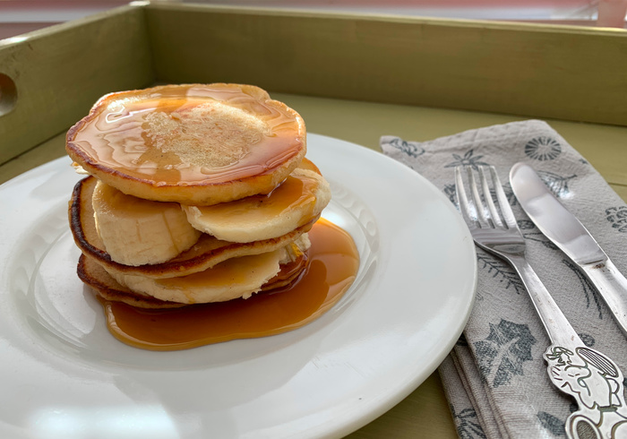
When you look at this photo, can you tell me which of the two, the fork tine located at column 502, row 201 or the stack of pancakes located at column 192, row 194, is positioned farther away from the camera that took it?
fork tine
Ignore everything else; how wide is the stack of pancakes located at column 192, row 194? (Unit: millimeters)
81
What is the longest dimension of the pancake located at column 172, row 266? (Unit: millimeters)
75
Tell me the distance between the camera and the pancake located at column 172, row 266. (Unit: millimeters)
252
